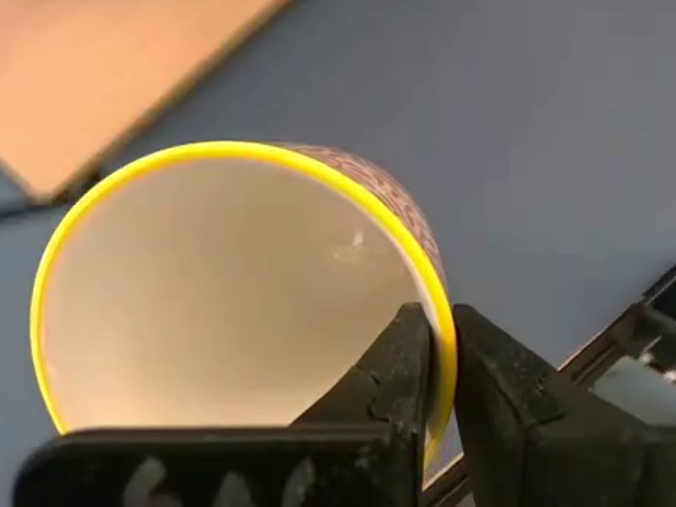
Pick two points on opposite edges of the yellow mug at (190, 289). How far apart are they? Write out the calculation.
Real size ≈ 8.5 cm
Edges: (36, 278), (450, 308)
Size in pixels = √((450 − 36)² + (308 − 278)²) = 415 px
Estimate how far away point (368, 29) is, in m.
0.231
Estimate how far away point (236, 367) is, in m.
0.129
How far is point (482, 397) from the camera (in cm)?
7.4
